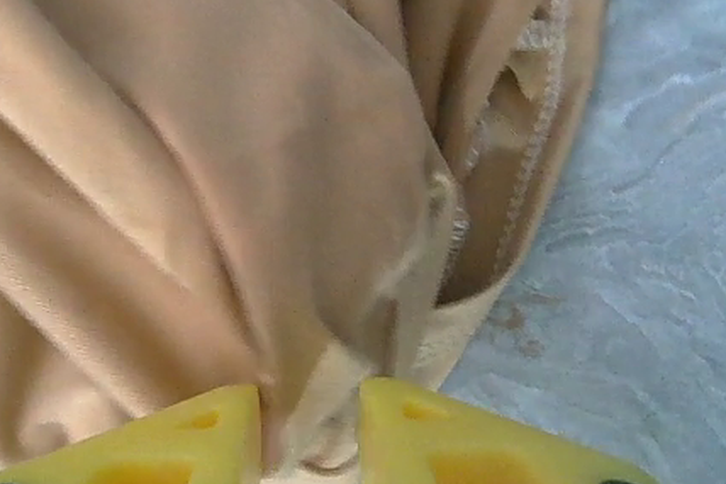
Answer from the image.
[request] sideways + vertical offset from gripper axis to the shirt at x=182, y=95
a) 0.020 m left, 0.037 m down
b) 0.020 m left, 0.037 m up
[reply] b) 0.020 m left, 0.037 m up
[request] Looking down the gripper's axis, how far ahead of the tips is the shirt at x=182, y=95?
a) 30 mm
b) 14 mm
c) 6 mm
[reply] a) 30 mm
